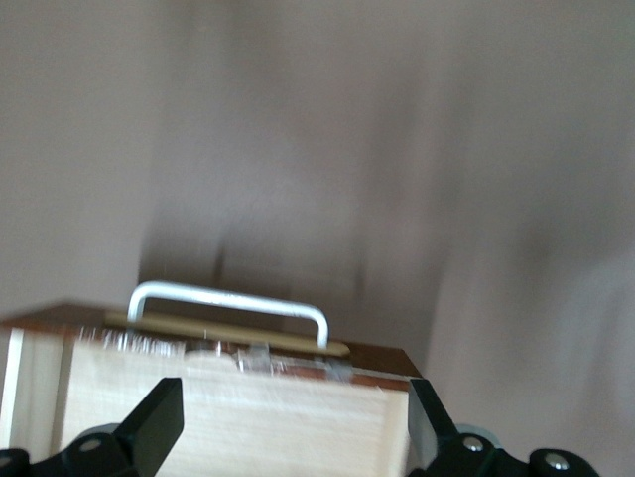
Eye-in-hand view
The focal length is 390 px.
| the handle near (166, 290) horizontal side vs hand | Left. |
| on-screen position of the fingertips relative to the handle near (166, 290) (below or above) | Below. |
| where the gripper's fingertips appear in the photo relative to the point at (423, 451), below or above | Above. |
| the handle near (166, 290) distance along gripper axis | 0.216 m. |
